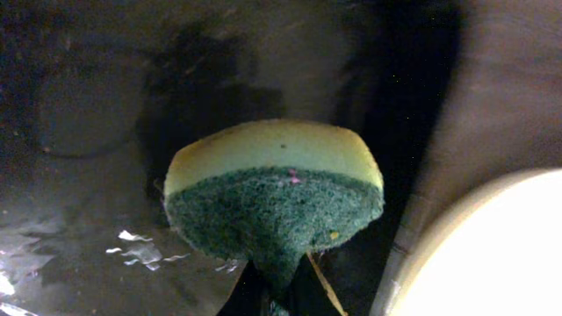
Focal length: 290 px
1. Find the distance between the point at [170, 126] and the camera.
Approximately 111 mm.
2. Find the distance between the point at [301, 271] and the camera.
Approximately 73 mm.
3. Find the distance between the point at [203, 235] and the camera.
Approximately 79 mm.
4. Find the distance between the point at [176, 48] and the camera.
Approximately 103 mm.
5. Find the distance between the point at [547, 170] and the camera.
Approximately 170 mm.
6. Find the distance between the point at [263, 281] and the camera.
Approximately 79 mm.
